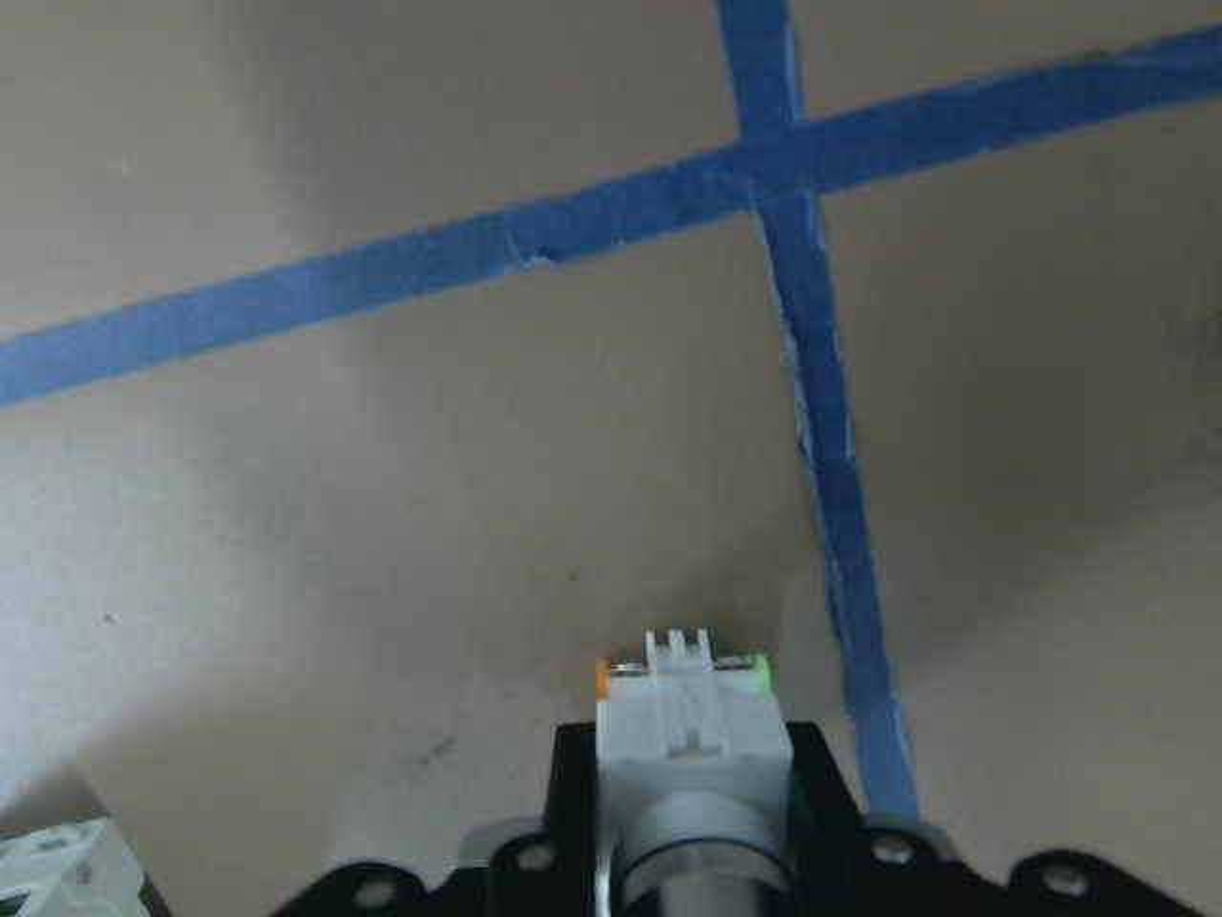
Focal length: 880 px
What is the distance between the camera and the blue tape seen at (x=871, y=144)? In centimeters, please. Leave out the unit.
13.9
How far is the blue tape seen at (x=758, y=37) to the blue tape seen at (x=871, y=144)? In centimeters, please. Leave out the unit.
2.4
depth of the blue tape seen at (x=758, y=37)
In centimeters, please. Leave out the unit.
13.2
